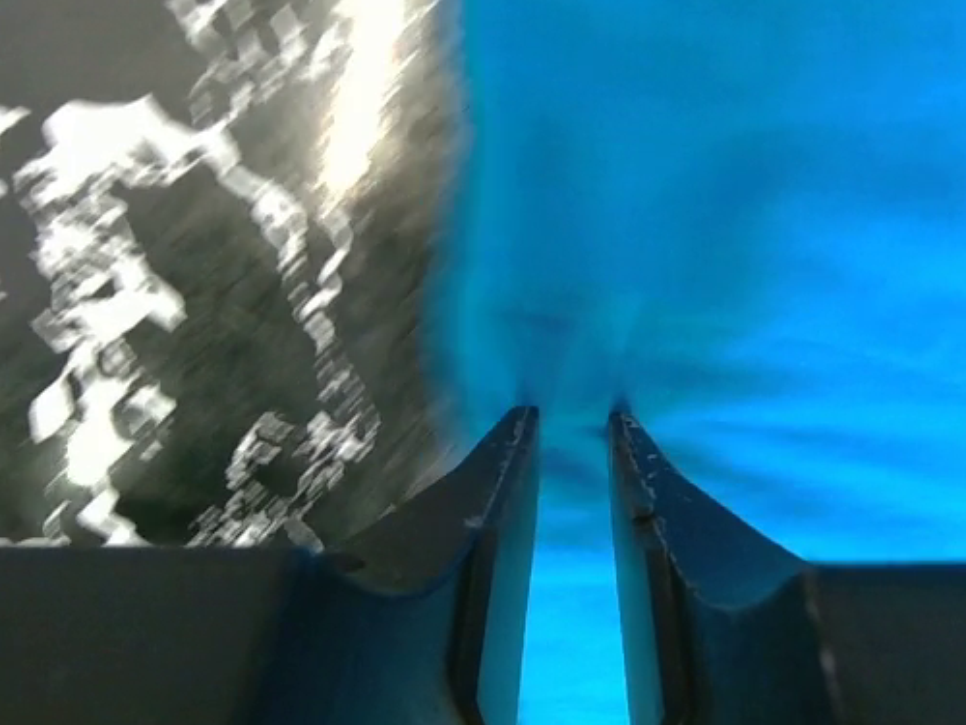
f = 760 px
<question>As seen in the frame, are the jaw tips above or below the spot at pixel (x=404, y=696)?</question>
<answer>Above.</answer>
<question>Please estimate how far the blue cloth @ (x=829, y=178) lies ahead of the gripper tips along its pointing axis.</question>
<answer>0.020 m.</answer>
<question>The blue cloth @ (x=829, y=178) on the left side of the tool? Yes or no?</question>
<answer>no</answer>
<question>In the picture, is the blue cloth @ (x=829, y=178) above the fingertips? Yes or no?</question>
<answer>Yes.</answer>
